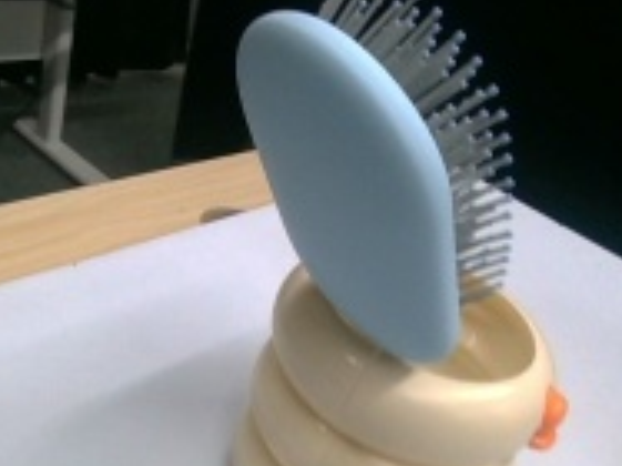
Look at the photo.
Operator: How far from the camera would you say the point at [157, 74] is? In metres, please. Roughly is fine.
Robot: Estimated at 2.54 metres.
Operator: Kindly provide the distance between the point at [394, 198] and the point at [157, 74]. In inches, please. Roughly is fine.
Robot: Looks like 98 inches.
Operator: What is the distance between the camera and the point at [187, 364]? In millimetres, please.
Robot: About 343 millimetres.
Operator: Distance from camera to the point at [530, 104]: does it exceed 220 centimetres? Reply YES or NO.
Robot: NO
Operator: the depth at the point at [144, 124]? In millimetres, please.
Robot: About 2168 millimetres from the camera.
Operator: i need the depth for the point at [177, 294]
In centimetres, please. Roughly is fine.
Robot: 39 centimetres from the camera.
